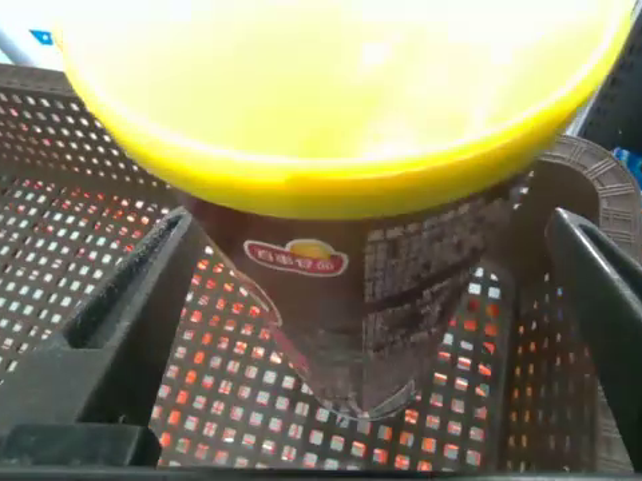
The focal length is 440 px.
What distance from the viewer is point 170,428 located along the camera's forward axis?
0.789ft

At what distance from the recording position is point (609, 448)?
5.29 inches

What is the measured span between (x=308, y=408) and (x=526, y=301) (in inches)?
5.21

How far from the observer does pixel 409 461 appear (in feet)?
0.71

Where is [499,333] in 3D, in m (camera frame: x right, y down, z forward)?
(0.100, 0.052, 0.240)

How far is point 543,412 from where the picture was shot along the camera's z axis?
0.589 ft

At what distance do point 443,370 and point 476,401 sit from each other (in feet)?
0.07

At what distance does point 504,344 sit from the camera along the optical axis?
0.777 feet

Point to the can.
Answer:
(367,314)

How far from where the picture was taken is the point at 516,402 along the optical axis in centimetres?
20.8

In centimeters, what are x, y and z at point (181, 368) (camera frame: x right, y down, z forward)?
(-8.0, 7.4, 25.4)

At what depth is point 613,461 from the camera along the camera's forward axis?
13.3 cm

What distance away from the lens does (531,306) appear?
223 mm
